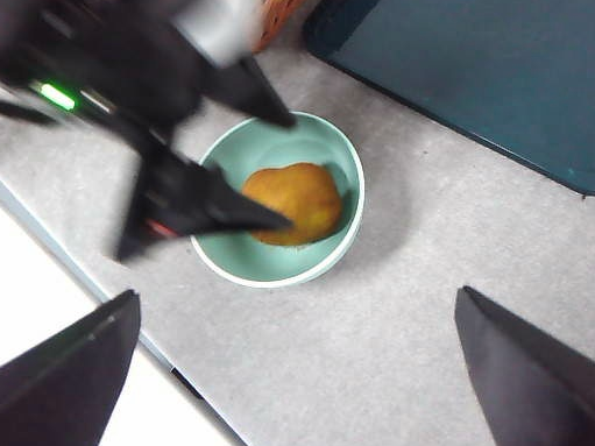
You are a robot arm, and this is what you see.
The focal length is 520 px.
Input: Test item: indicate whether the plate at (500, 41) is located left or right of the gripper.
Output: Easy: right.
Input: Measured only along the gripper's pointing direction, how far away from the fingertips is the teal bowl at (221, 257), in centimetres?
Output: Approx. 19.7 centimeters.
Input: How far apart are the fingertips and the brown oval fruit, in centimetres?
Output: The fingertips are 21.1 centimeters from the brown oval fruit.
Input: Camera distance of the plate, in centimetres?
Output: 39.1 centimeters, roughly.
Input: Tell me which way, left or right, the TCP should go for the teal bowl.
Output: Going by the photo, left.
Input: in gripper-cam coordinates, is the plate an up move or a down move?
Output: It has to go up to point at the plate.
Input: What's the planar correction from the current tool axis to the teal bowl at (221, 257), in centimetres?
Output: The sideways and vertical offset from the gripper's axis to the teal bowl at (221, 257) is 5.0 centimeters to the left and 10.0 centimeters down.
